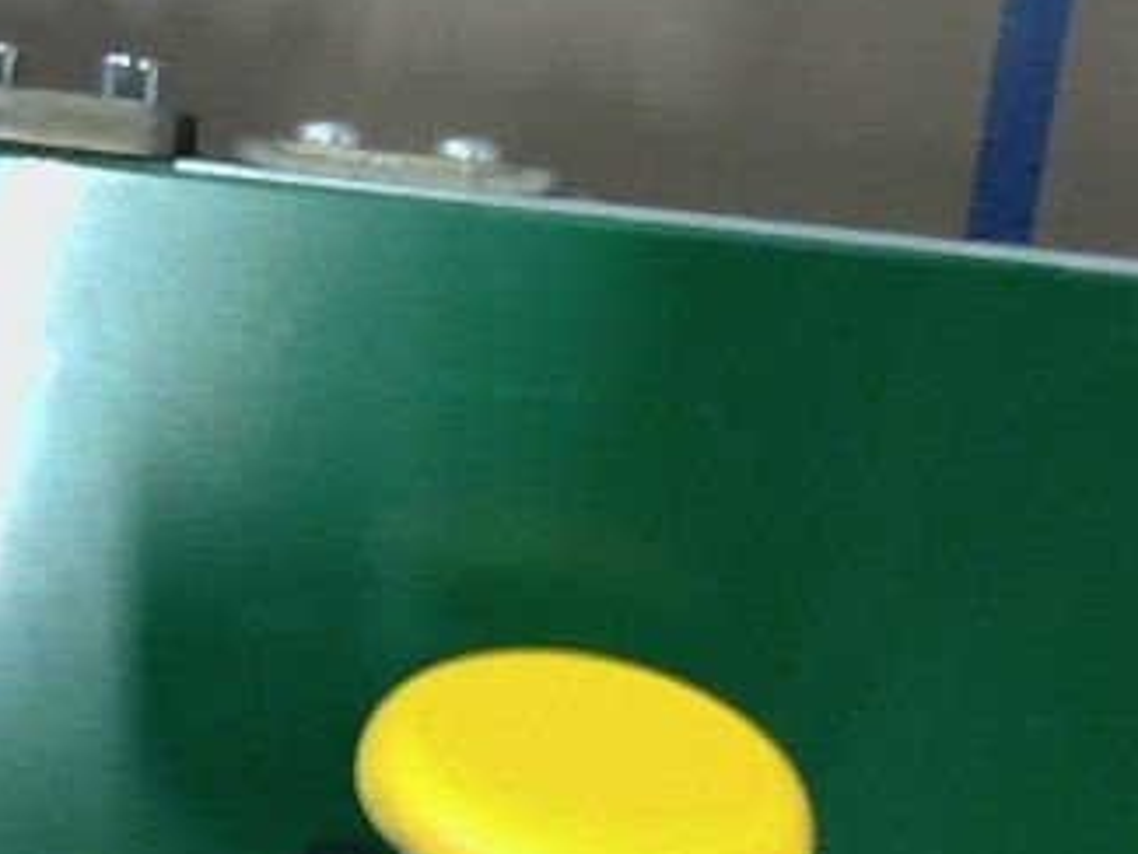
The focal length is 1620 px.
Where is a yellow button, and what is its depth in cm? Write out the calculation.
Location: (604, 810)
Endpoints: (360, 760), (810, 850)
Span in pixels = √((810 - 360)² + (850 - 760)²) = 459 px
Real span ≈ 3.9 cm
Depth = focal length · real span / span in pixels = 1620 · 3.9 / 459 = 13.8 cm
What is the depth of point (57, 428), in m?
0.168
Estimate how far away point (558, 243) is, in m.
0.168
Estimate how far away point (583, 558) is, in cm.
17.3
